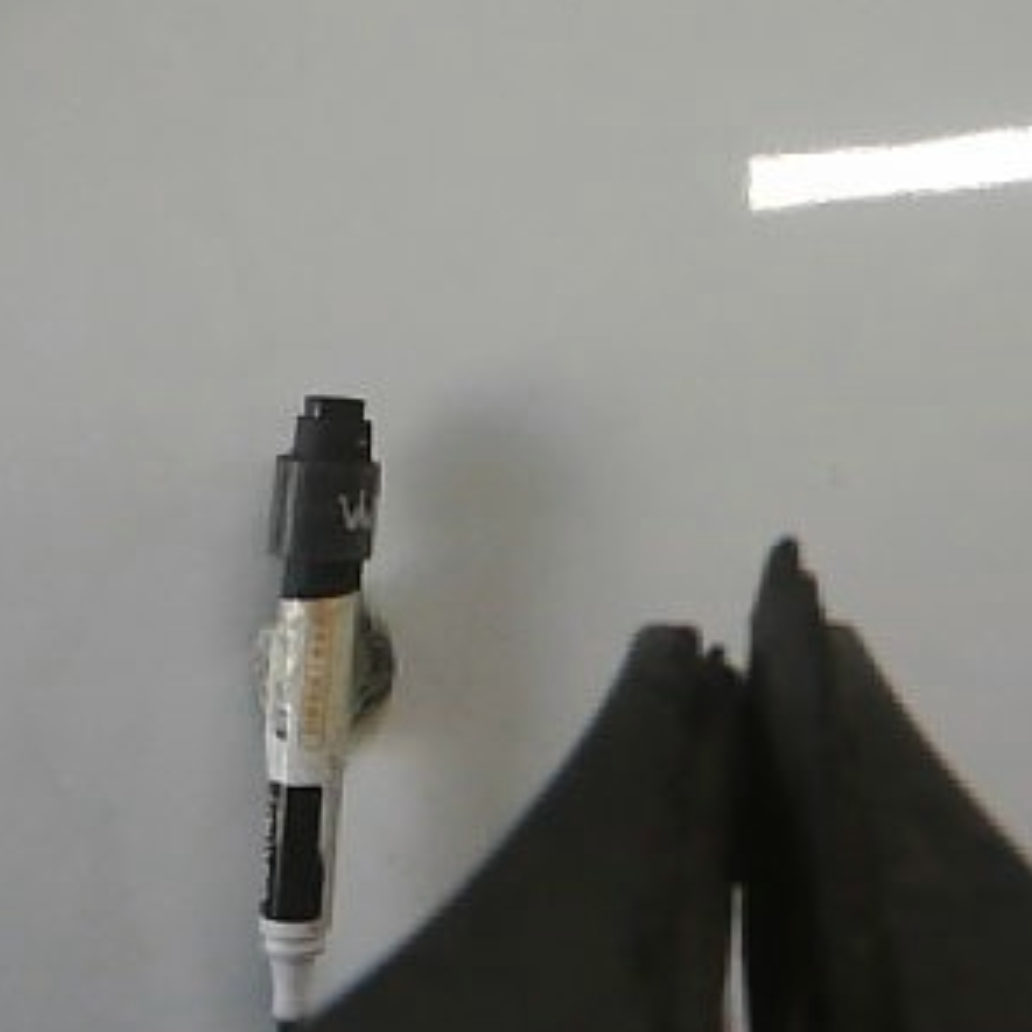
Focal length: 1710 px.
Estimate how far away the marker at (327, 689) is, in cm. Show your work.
Actual size ≈ 11.4 cm
Edge pixels: (327, 397), (327, 932)
Size in the image = 932 − 397 = 535 px
Depth = focal length × actual size / size in the image = 1710 × 11.4 / 535 = 36.4 cm
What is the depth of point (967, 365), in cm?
39.0
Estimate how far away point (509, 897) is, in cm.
8.4
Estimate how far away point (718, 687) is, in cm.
11.6
